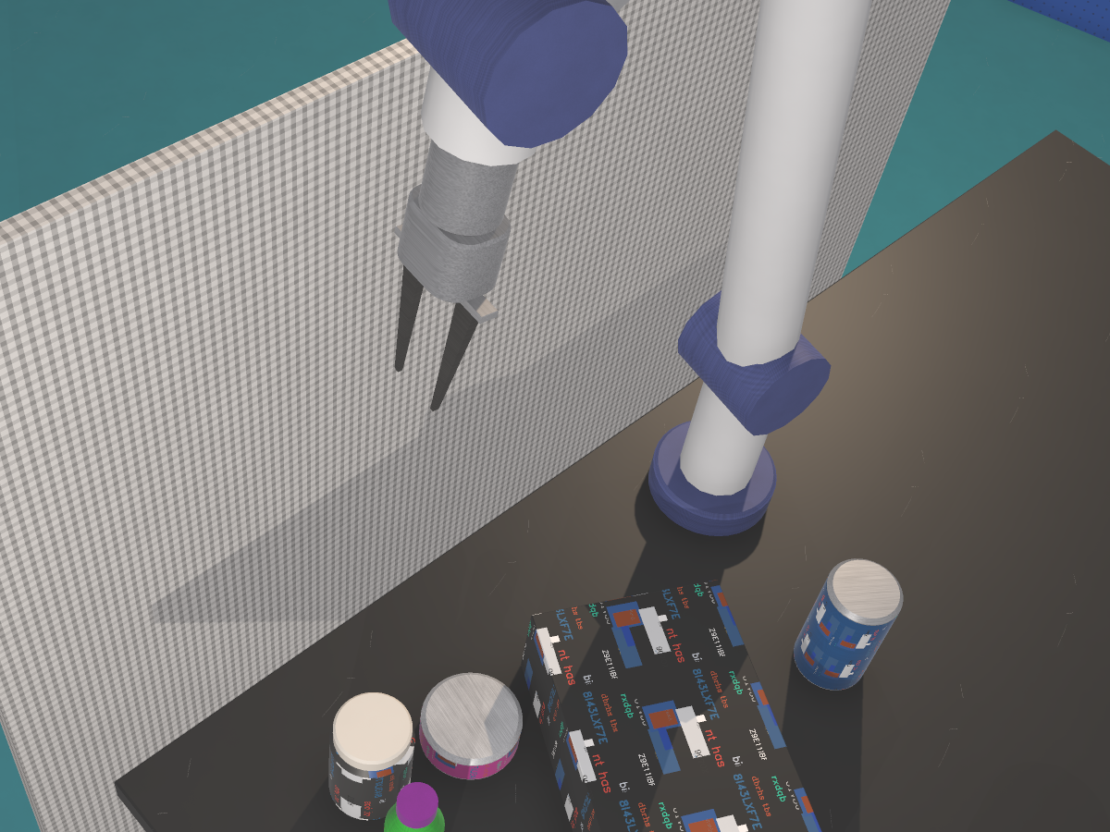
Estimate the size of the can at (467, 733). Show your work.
Actual size ~ 8.8 cm
Edges: (457, 778), (482, 674)
Size in the image = sqrt((482 - 457)**2 + (778 - 674)**2) = 107 px
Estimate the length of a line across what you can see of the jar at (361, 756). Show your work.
Actual size ~ 6.4 cm
Edges: (329, 756), (413, 756)
Size in the image = 413 - 329 = 84 px
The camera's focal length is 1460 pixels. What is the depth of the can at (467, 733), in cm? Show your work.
Distance = focal length * actual size / size in the image = 1460 * 8.8 / 107 = 120.1 cm
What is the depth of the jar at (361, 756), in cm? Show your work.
Distance = focal length * actual size / size in the image = 1460 * 6.4 / 84 = 111.2 cm
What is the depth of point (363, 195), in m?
1.268
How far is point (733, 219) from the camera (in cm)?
113.0
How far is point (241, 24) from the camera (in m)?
2.796
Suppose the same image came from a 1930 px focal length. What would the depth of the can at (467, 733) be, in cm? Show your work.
Distance = focal length * actual size / size in the image = 1930 * 8.8 / 107 = 158.7 cm
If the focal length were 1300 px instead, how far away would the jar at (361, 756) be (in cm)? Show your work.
Distance = focal length * actual size / size in the image = 1300 * 6.4 / 84 = 99.0 cm
